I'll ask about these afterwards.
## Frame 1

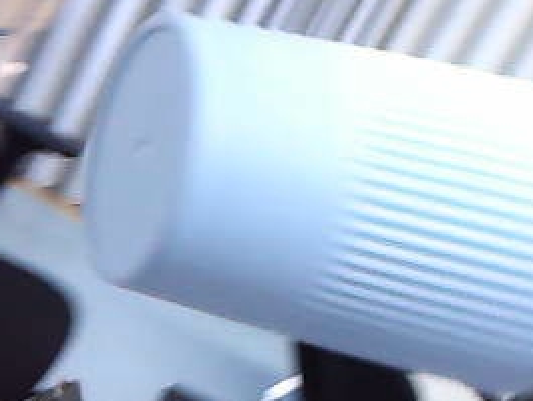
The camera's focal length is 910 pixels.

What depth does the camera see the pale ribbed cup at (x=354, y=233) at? 207 millimeters.
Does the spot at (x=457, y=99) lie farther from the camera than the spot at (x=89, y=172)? No.
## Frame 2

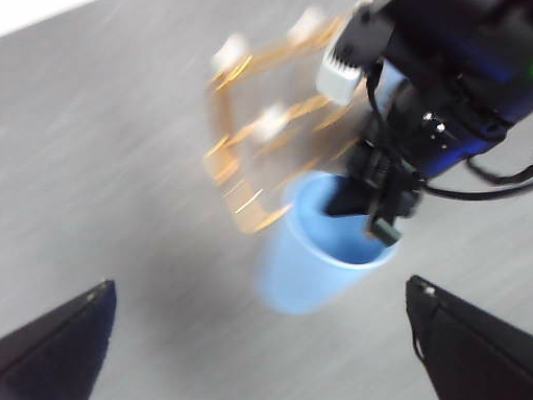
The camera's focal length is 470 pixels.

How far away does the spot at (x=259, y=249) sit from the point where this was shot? 519 millimeters.
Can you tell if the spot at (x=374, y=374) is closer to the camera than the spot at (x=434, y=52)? No.
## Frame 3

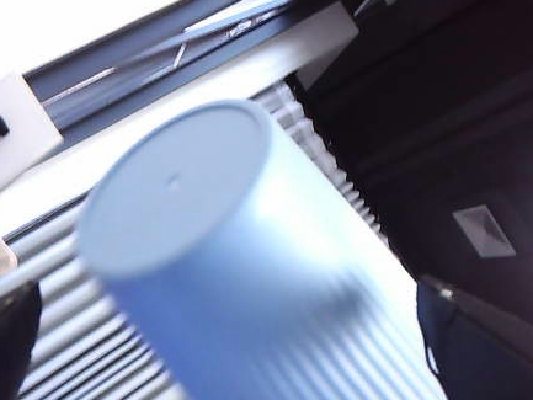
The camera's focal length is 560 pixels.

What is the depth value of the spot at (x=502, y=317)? 109 millimeters.
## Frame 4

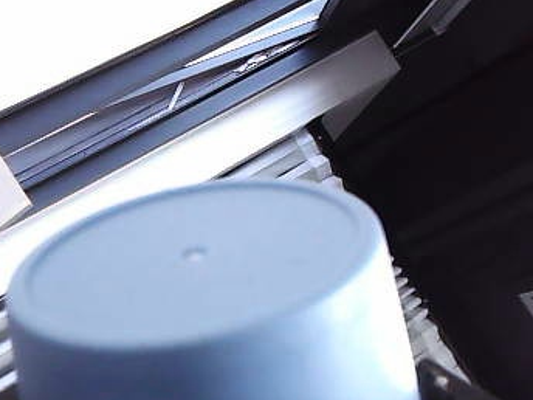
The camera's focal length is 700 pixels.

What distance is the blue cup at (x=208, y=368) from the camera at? 88 millimeters.
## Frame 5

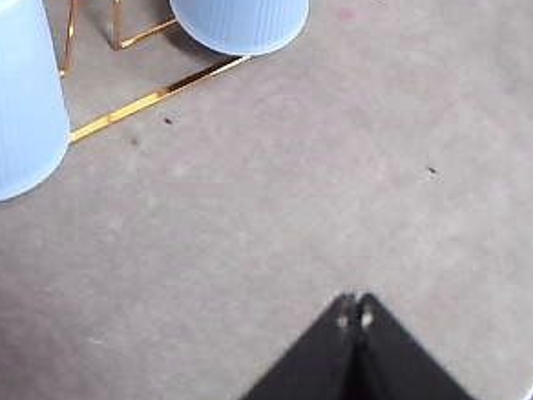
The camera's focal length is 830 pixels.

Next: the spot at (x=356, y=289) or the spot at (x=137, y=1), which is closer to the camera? The spot at (x=356, y=289).
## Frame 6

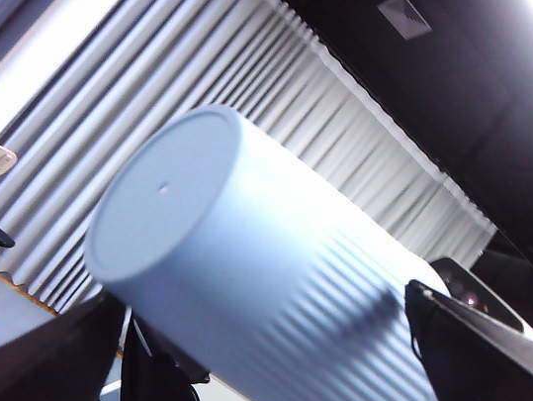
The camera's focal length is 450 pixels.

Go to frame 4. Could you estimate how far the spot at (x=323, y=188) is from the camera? 116 millimeters.
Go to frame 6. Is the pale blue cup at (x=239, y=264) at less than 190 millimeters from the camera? Yes.
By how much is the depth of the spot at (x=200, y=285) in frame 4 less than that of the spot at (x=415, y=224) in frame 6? 3608 millimeters.
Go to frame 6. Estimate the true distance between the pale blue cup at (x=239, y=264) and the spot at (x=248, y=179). 23 millimeters.
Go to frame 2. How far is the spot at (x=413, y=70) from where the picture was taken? 293 millimeters.
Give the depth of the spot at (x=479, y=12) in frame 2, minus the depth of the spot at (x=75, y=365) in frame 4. 156 millimeters.
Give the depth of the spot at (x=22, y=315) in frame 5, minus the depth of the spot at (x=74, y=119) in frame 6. -2618 millimeters.
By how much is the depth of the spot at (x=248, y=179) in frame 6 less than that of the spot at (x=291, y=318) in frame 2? 354 millimeters.
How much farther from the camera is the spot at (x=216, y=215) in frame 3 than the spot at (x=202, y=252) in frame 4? 29 millimeters.
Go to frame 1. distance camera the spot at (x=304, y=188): 207 millimeters.
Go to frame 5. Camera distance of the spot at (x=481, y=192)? 513 millimeters.
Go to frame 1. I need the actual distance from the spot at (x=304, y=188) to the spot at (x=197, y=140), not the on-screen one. 26 millimeters.
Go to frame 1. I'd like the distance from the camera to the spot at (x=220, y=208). 206 millimeters.
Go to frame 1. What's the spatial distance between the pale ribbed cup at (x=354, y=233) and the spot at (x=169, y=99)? 55 millimeters.
